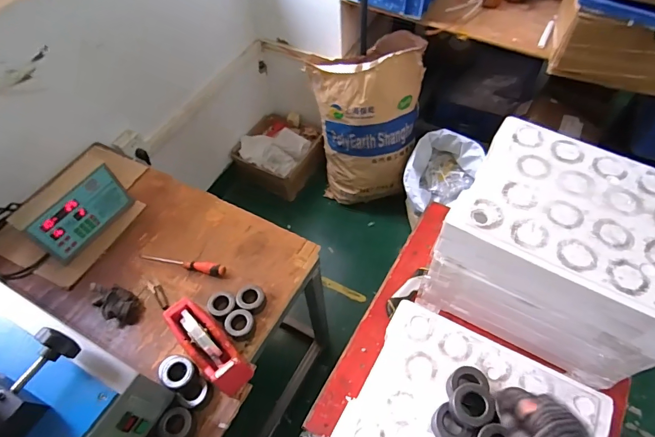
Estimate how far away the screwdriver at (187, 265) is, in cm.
94.5
